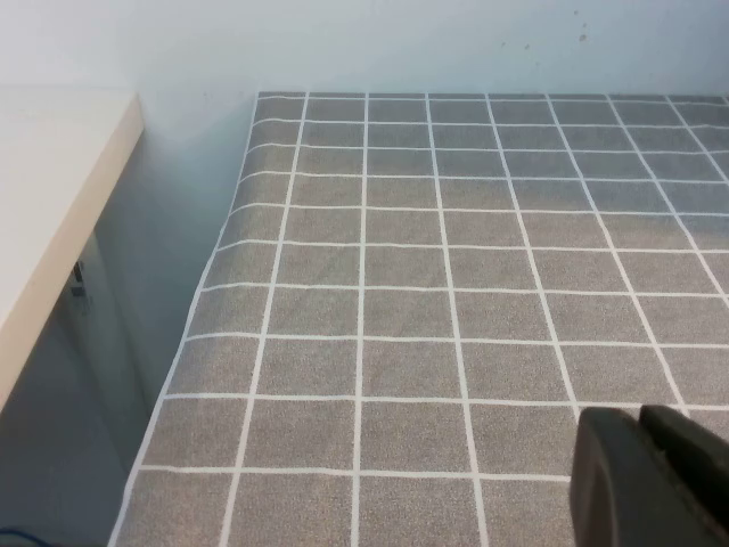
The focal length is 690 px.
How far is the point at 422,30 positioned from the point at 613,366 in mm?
365

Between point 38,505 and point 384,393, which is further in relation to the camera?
point 38,505

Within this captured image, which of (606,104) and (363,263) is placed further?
(606,104)

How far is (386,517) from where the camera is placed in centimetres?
28.5

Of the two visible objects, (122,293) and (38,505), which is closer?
(122,293)

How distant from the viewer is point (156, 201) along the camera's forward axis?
2.300 feet

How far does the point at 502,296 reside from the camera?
15.75 inches

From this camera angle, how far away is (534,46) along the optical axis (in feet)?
1.996

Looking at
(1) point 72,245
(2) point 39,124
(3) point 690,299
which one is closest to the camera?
(3) point 690,299

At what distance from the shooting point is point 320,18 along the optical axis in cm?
58.9

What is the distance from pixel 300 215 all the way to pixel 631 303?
0.710 feet

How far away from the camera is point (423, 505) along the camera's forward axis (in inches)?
11.42

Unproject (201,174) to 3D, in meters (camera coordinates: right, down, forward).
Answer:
(-0.158, -0.107, 0.682)

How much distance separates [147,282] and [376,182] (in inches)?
14.48

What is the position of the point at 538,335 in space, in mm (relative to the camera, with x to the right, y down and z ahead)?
(96, 28, 373)

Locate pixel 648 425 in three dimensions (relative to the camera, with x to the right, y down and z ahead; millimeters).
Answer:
(42, 21, 102)

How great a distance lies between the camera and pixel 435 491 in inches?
11.62

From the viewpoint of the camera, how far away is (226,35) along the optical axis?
23.51 inches

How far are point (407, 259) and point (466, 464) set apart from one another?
156 mm

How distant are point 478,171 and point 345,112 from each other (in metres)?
0.146

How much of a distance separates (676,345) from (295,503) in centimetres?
21.9

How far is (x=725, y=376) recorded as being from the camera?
0.352 m

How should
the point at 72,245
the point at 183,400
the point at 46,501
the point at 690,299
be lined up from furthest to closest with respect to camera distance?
the point at 46,501 → the point at 72,245 → the point at 690,299 → the point at 183,400
